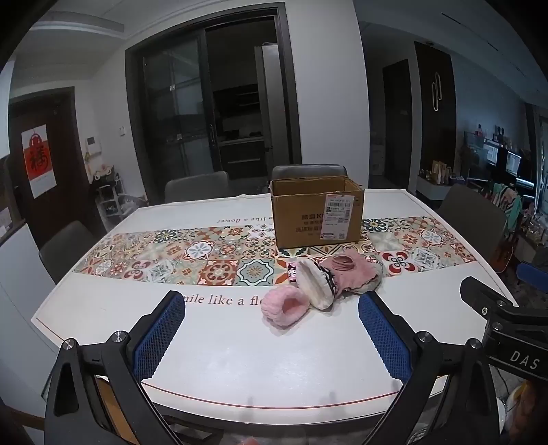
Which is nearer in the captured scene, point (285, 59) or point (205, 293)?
point (205, 293)

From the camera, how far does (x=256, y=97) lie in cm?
312.5

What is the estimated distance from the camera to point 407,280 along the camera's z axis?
0.40 meters

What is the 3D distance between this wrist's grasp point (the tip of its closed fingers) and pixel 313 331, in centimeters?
26.1

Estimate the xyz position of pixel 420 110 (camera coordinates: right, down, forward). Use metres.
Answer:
(1.931, -1.596, 1.873)

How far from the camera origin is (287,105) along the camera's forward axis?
1.48 meters

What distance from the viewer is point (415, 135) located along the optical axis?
7.137ft

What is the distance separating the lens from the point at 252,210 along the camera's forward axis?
0.81 meters

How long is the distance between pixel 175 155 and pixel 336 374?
2.09 metres

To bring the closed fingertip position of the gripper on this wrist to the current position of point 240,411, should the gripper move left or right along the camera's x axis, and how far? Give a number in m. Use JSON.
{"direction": "left", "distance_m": 0.044}

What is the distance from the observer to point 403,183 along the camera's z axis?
281.2cm

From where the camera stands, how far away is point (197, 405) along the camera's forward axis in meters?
0.22

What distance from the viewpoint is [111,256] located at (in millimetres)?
610

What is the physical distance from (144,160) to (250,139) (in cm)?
202.2

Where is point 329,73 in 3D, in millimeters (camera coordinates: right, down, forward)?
(455, -1245, 1252)

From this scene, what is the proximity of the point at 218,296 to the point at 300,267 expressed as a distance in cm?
18.9

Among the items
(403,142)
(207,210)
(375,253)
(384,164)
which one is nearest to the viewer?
(375,253)

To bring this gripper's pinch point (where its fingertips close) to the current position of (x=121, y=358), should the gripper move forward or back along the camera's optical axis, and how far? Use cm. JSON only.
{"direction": "back", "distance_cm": 7.8}

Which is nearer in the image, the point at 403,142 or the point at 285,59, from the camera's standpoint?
the point at 285,59

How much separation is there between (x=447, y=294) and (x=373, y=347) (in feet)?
0.78

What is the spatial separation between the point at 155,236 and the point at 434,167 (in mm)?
2947

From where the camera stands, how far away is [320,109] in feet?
4.65

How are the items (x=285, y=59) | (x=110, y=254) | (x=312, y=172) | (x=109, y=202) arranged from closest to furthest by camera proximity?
(x=110, y=254), (x=312, y=172), (x=285, y=59), (x=109, y=202)

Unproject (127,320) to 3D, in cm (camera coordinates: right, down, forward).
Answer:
(-33.0, 20.1, 37.0)

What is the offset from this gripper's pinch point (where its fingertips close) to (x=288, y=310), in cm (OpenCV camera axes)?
(3.1, 10.3, 22.5)

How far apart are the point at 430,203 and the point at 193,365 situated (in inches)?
113.43

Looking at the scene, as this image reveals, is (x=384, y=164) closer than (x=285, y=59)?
No
